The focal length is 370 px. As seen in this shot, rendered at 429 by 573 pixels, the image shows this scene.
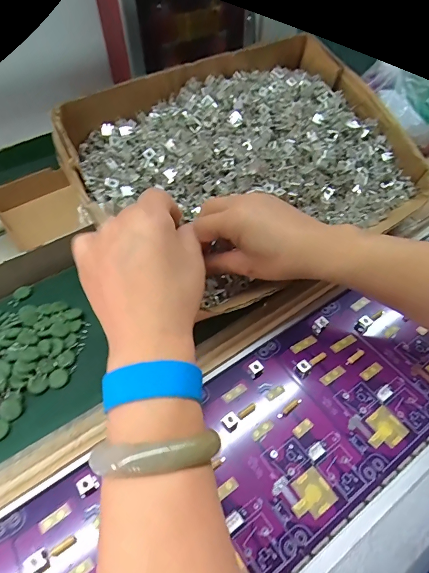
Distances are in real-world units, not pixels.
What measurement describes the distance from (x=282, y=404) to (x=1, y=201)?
514 millimetres

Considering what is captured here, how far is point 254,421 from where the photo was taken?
316 millimetres

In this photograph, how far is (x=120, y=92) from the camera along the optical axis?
402 mm

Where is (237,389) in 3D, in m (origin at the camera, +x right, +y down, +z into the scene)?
(0.021, 0.093, 0.334)

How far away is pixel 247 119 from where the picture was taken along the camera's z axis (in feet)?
1.377

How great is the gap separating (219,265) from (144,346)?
5.41 inches

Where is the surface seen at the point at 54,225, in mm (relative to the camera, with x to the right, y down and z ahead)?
(-256, -97, 582)

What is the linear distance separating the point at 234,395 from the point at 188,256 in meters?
0.150

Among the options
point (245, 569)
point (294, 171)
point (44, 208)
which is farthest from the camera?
point (44, 208)

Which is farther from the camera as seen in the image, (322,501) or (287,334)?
(287,334)

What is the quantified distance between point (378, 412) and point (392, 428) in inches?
0.63

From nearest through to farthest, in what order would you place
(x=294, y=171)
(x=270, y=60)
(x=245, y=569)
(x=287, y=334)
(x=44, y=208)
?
(x=245, y=569) → (x=287, y=334) → (x=294, y=171) → (x=270, y=60) → (x=44, y=208)

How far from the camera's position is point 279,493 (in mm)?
284

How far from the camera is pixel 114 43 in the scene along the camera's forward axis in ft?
5.694

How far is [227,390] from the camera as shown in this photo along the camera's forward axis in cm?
33.3

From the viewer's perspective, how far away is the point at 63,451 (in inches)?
11.53

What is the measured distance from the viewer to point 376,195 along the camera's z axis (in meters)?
0.415

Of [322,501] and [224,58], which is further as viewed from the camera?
[224,58]

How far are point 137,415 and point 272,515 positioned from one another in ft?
0.529

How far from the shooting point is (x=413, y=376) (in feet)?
1.125

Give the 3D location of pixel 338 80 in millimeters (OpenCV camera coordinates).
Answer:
(167, -278, 494)

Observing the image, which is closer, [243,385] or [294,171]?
[243,385]

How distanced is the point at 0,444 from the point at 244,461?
19.6 centimetres
